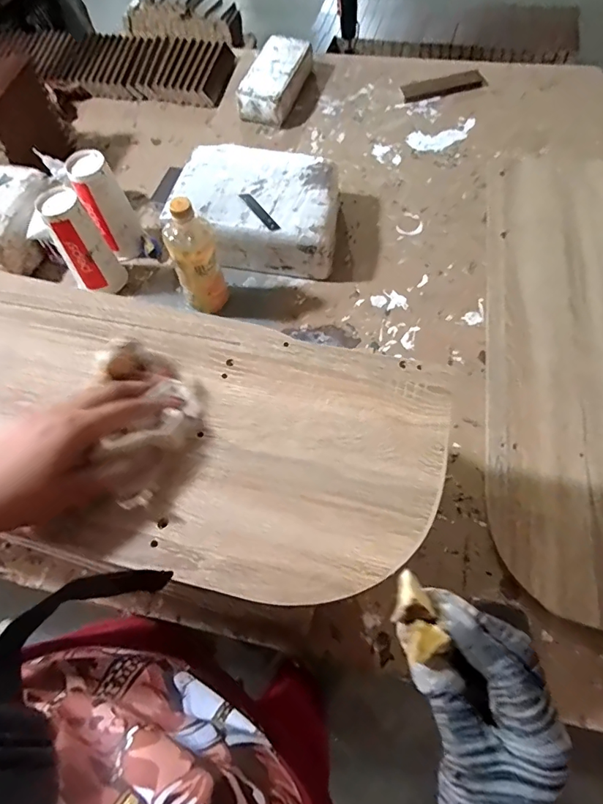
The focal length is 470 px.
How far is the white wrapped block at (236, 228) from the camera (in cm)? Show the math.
Edges: (163, 208), (336, 231)
True size ≈ 30.0 cm
Size in the image = sqrt((336 - 163)^2 + (231 - 208)^2) = 175 px
Distance from the camera = focal length * true size / size in the image = 470 * 30.0 / 175 = 80.6 cm
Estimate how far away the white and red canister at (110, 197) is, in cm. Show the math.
Edges: (76, 151), (136, 258)
True size ≈ 20.9 cm
Size in the image = sqrt((136 - 76)^2 + (258 - 151)^2) = 123 px
Distance from the camera = focal length * true size / size in the image = 470 * 20.9 / 123 = 79.9 cm
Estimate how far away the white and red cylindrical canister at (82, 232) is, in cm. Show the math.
Edges: (48, 189), (117, 293)
True size ≈ 20.5 cm
Size in the image = sqrt((117 - 48)^2 + (293 - 189)^2) = 125 px
Distance from the camera = focal length * true size / size in the image = 470 * 20.5 / 125 = 77.1 cm
